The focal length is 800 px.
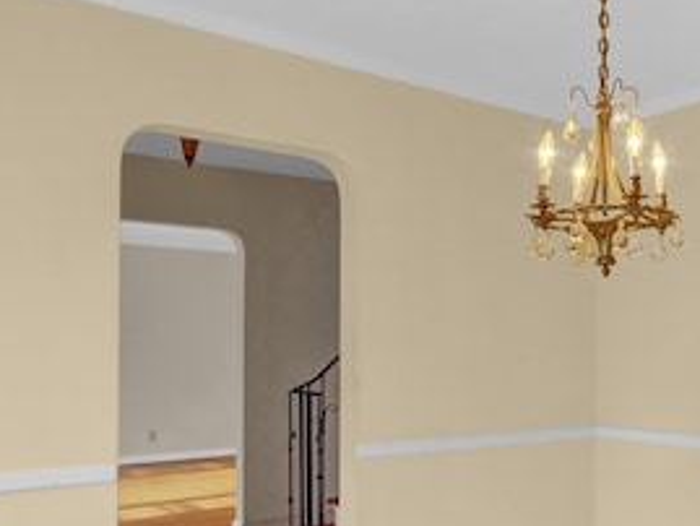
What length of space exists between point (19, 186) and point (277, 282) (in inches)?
135

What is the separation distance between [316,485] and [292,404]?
68cm

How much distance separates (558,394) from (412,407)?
3.34 ft

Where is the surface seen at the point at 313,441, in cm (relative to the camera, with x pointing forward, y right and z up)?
(652, -27, -144)

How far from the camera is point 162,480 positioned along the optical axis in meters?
9.16

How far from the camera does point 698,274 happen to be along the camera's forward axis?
4.10m

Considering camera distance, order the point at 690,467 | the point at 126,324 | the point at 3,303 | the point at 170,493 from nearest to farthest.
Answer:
the point at 3,303 < the point at 690,467 < the point at 170,493 < the point at 126,324

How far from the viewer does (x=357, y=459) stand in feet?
13.0

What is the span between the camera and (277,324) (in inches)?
264

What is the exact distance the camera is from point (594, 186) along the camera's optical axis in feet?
7.35

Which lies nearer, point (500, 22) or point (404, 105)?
point (500, 22)

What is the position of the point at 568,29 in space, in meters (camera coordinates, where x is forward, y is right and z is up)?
(3.61, 1.00, 1.05)

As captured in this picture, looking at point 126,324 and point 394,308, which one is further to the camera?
point 126,324

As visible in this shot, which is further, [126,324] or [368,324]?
[126,324]

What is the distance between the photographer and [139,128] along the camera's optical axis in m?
3.62

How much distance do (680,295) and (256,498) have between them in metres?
3.76

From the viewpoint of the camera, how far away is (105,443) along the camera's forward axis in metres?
3.45

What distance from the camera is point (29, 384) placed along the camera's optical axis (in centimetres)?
335

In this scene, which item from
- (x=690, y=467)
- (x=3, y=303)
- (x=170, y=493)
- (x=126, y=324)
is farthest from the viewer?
(x=126, y=324)

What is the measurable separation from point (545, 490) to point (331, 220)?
3256mm

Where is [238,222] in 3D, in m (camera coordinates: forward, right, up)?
(6.56, -0.81, 0.29)

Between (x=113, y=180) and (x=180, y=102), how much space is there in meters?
0.44

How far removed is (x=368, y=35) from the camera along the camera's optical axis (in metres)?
3.86
